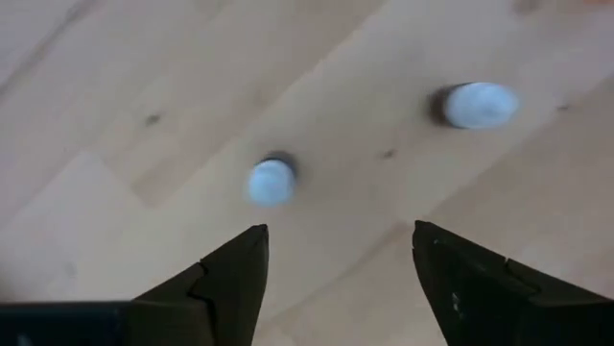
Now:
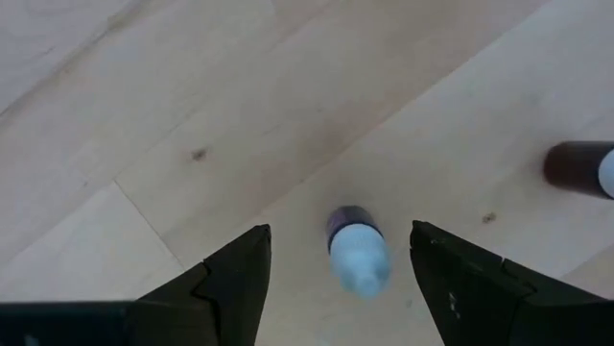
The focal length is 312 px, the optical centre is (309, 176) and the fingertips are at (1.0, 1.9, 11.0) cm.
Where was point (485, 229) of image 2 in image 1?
[386, 163]
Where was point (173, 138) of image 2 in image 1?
[132, 107]
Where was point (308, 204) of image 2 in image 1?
[244, 150]
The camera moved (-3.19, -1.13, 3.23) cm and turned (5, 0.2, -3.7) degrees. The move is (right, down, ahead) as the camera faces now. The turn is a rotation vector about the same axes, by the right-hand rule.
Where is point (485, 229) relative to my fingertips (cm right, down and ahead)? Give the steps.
Match in image 1: (386, 163)
Lens distortion: small
Corrected for the turn = (386, 163) rotated by (-5, -0.2, 3.7) degrees = (385, 195)
Disparity in x = 385 - 485 = -100 px
Pixels from centre = 385 - 309 = 76 px
Depth = (focal length · move right - pixels from centre · move ahead) / disparity = (312 · (-3.19) - 76 · 3.23) / (-100) = (-995.28 - 245.48) / (-100) = -1240.76 / (-100) = 12.4 cm
Right of the camera = (x - centre x) · depth / focal length = (485 - 309) · 12.4 / 312 = 7.0 cm
Down from the camera = (y - centre y) · depth / focal length = (229 - 176) · 12.4 / 312 = 2.1 cm
Offset = (right, down, depth) - fingertips = (7.0, 2.1, 12.4) - (1.0, 1.9, 11.0) = (6.0, 0.2, 1.4) cm
Is that point where the fingertips would close? no
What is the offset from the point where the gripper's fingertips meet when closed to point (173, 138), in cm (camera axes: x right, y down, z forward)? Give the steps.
Match in image 1: (132, 107)
Lens distortion: small
Corrected for the turn = (132, 107) rotated by (-5, -0.2, 3.7) degrees = (137, 124)
Disparity in x = 137 - 173 = -36 px
Pixels from centre = 137 - 309 = -172 px
Depth = (focal length · move right - pixels from centre · move ahead) / disparity = (312 · (-3.19) - (-172) · 3.23) / (-36) = (-995.28 - (-555.56)) / (-36) = -439.72 / (-36) = 12.2 cm
Right of the camera = (x - centre x) · depth / focal length = (173 - 309) · 12.2 / 312 = -5.3 cm
Down from the camera = (y - centre y) · depth / focal length = (138 - 176) · 12.2 / 312 = -1.5 cm
Offset = (right, down, depth) - fingertips = (-5.3, -1.5, 12.2) - (1.0, 1.9, 11.0) = (-6.3, -3.4, 1.2) cm
Is that point where the fingertips would close? no
